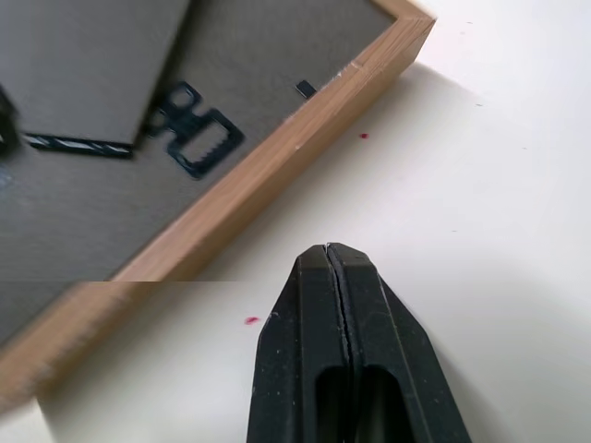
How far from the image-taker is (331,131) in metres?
0.12

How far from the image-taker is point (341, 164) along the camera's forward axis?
126 mm

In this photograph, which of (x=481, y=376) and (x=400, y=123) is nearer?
(x=481, y=376)

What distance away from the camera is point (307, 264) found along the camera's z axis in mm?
78

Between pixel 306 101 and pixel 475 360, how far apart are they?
0.09 metres

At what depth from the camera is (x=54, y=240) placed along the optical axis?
10.3cm

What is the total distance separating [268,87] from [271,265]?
5.7cm

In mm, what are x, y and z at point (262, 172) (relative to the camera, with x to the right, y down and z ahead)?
(-8, -14, 103)

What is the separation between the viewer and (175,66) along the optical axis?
12.1 centimetres

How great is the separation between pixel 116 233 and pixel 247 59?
0.07 meters

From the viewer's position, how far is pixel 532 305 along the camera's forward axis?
100 millimetres

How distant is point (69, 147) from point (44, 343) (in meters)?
0.06

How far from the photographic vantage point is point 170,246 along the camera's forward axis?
3.73 inches

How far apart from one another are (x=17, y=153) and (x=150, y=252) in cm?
6.2

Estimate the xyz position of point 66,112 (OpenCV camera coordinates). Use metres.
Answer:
(-0.071, -0.035, 0.114)

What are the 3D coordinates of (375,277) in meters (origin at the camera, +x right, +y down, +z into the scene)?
(0.017, 0.011, 0.072)

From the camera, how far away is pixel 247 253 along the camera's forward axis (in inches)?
4.54

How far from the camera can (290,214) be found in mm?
120

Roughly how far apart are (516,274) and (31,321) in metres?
0.13
